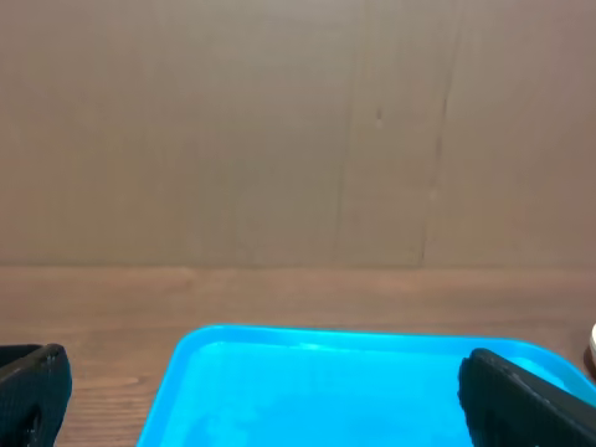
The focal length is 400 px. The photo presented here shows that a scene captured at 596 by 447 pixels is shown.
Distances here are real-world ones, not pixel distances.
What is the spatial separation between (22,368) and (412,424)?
1.173ft

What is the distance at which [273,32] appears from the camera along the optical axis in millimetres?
550

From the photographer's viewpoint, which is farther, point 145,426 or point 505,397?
point 145,426

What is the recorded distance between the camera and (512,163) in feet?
2.144

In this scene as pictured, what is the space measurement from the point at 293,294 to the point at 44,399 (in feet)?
1.625

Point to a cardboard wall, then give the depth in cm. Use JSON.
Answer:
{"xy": [266, 124], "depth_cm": 58.7}

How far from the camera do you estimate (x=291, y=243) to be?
649mm

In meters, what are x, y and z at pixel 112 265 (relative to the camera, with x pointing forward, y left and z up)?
(0.622, 0.297, -0.066)

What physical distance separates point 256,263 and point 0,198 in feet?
1.315

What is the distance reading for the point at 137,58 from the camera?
1.761 ft

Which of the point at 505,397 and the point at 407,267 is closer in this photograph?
the point at 505,397

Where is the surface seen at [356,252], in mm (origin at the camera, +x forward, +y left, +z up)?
(668, -95, -48)

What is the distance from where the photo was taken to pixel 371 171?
2.065ft

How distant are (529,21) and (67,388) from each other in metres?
0.705

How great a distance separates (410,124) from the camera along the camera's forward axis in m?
0.614

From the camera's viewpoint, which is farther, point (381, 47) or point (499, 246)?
point (499, 246)

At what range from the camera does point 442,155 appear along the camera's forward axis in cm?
63.5

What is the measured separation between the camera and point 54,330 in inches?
17.67
